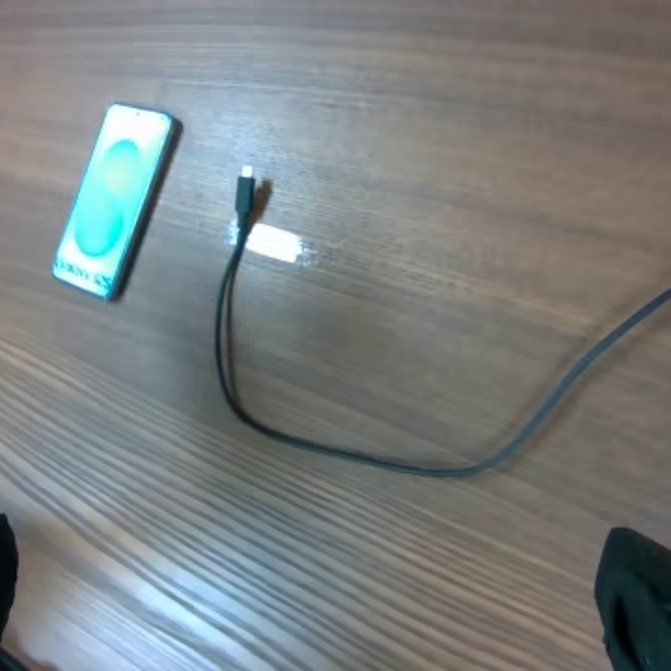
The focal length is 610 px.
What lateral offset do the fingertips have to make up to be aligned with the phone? 15.5 centimetres to the left
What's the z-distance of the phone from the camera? 45.3 centimetres
